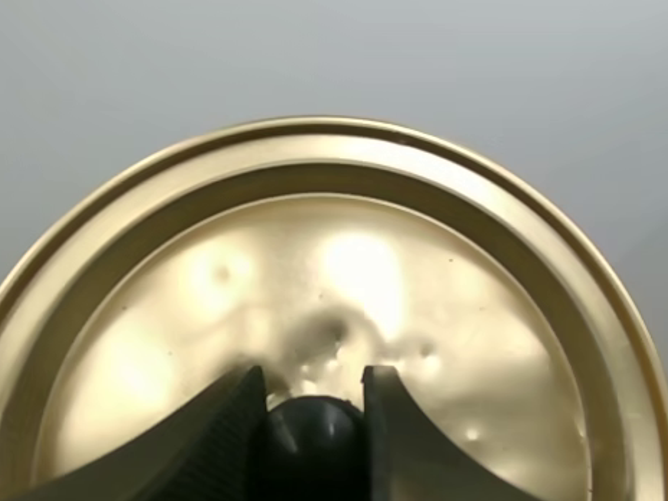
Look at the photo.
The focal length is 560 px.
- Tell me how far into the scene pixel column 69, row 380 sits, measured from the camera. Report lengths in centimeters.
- I'd say 15.1 cm.
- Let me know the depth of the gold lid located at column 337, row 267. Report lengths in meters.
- Estimated at 0.156 m.
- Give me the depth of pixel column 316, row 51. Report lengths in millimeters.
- Approximately 444 mm.
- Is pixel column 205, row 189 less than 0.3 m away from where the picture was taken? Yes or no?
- yes
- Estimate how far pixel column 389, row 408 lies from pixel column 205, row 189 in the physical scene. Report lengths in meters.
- I'd say 0.085 m.
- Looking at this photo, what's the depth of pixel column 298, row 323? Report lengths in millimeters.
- Roughly 150 mm.
